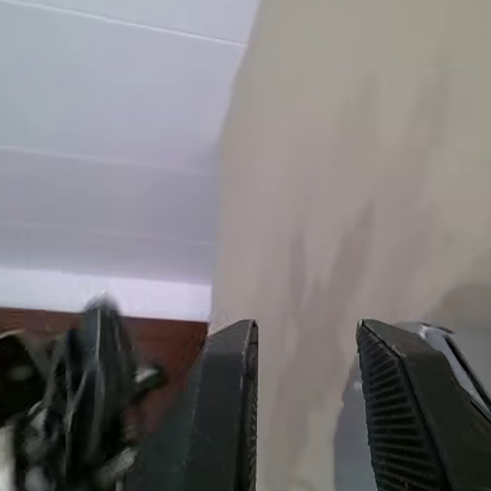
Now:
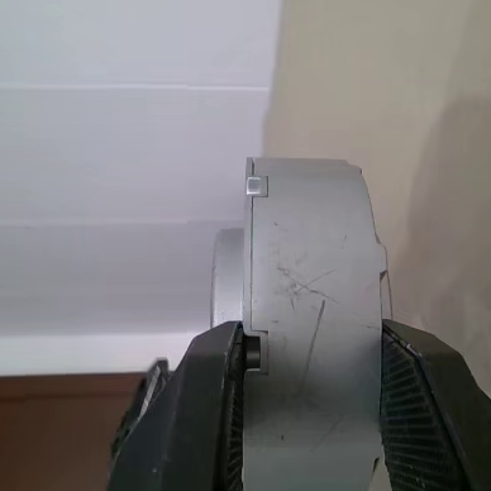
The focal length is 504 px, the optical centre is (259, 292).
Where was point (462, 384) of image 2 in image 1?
on the gripper
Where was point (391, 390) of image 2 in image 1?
on the gripper
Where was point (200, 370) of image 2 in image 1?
on the gripper
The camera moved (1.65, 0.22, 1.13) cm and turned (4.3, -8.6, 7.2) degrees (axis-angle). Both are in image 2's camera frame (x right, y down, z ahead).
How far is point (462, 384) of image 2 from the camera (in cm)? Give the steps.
Same point in image 1: it moves with the camera, so can't triangulate
Depth: about 7.2 cm
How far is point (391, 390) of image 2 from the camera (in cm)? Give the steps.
Same point in image 1: it moves with the camera, so can't triangulate
Depth: about 8.5 cm
